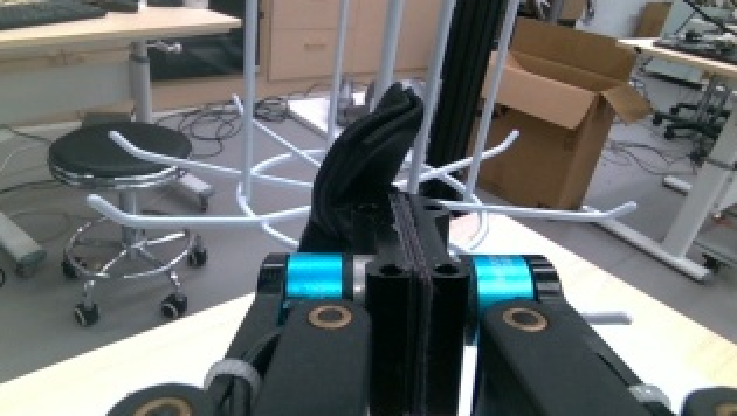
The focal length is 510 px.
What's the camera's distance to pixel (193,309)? 133.2 cm
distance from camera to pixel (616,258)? 190.4 cm
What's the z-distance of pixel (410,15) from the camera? 335.9 cm
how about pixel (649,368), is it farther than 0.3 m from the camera Yes
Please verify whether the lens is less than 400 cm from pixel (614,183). Yes
